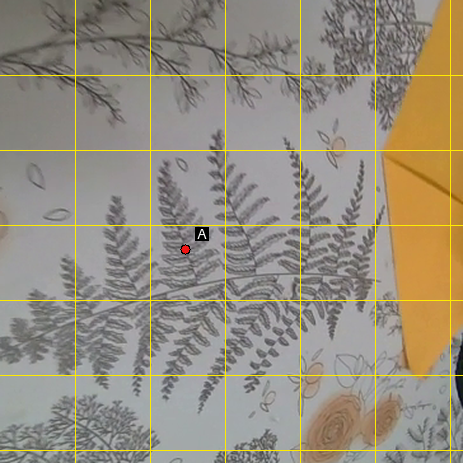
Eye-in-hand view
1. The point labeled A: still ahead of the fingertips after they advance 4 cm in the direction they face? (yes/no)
yes
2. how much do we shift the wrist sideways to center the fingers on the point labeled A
left: 1.1 cm
